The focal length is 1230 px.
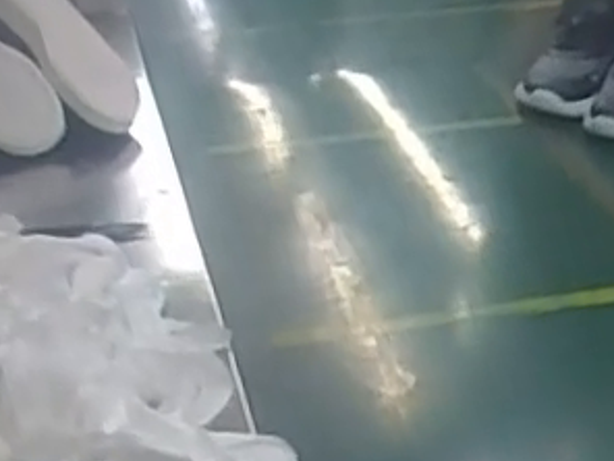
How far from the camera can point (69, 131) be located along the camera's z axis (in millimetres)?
1156

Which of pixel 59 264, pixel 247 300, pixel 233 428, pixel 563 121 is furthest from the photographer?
pixel 563 121

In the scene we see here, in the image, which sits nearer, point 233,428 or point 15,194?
point 233,428

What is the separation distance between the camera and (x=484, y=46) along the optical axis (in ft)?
4.692

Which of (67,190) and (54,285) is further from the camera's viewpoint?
(67,190)

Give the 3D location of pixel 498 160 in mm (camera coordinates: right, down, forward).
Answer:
(196, -71, 1250)

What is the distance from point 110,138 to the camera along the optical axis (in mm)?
1162

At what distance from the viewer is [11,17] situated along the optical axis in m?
1.205

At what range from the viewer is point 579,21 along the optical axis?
1279 mm

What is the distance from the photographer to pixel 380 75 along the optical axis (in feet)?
5.173

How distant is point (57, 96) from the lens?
1.153 meters

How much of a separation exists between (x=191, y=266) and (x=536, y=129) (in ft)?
1.351

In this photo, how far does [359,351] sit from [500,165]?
410 mm

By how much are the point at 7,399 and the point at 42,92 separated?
0.487 m

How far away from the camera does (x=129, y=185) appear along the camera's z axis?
3.696ft

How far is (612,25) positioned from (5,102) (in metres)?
0.619

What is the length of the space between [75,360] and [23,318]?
0.152 ft

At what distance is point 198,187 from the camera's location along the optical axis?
4.045 ft

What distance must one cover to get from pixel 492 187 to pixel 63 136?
1.363 feet

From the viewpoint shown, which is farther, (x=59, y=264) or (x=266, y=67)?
(x=266, y=67)

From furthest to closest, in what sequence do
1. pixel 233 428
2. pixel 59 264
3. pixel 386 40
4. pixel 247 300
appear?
pixel 386 40 → pixel 247 300 → pixel 59 264 → pixel 233 428

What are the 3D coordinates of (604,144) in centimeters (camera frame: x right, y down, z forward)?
(29.9, -8.6, 122.7)

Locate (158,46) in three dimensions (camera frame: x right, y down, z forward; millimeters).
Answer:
(-184, -227, 1524)
